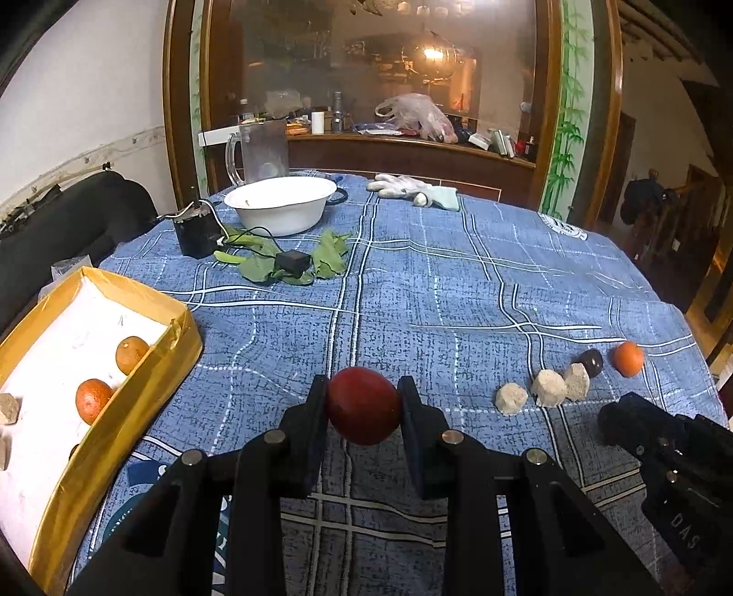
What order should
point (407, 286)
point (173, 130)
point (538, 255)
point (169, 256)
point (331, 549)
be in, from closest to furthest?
point (331, 549)
point (407, 286)
point (169, 256)
point (538, 255)
point (173, 130)

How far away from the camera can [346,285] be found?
26.3 centimetres

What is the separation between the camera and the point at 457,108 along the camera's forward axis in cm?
75.7

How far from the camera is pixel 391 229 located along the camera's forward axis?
14.43 inches

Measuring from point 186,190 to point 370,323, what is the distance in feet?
4.49

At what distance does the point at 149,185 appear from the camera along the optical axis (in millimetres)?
1013

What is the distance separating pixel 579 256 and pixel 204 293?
527mm

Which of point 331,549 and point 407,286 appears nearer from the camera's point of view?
point 331,549

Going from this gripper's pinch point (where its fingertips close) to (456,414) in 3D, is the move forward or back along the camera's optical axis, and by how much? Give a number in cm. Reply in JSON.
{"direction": "forward", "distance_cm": 3.3}

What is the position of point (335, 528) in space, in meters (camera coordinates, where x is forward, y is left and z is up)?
(0.108, 0.014, -0.107)

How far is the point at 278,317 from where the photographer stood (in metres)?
0.21

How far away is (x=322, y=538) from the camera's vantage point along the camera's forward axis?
104mm

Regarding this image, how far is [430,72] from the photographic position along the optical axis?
697 millimetres

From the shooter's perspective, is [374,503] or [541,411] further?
[541,411]

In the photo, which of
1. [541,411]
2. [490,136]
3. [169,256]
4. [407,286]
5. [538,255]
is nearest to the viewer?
[541,411]

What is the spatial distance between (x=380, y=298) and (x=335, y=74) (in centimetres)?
101.2

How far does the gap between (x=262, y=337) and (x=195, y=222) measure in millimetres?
186

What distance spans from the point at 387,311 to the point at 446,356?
0.226 feet

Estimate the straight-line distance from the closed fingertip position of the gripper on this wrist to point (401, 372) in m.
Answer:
0.06

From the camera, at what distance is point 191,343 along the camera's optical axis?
0.18 metres

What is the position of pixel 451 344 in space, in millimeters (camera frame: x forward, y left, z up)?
(192, -62, -24)

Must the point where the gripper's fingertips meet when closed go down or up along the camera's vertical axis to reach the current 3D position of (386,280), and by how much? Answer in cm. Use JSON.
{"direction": "up", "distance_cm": 6.2}

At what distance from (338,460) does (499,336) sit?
0.496 ft

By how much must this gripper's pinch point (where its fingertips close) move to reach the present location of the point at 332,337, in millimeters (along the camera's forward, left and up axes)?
(62, 21, 16)

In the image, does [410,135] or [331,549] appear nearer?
[331,549]

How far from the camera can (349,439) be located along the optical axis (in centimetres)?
10.4

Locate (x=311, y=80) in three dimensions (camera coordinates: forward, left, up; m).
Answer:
(0.809, 0.201, 0.882)
